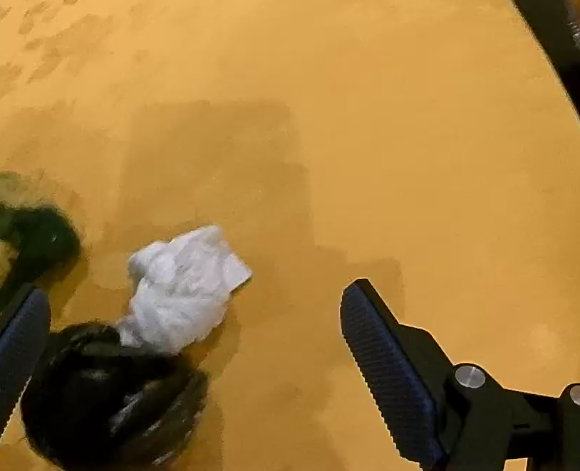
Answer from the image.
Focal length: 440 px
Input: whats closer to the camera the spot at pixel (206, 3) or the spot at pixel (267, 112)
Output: The spot at pixel (267, 112).
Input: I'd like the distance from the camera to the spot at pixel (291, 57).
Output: 0.268 m.
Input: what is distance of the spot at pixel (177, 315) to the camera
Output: 0.156 m.
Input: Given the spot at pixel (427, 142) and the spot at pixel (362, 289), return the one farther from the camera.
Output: The spot at pixel (427, 142).
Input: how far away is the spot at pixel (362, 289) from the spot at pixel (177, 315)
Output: 0.075 m.
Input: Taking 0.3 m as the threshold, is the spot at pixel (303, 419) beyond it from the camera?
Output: No.
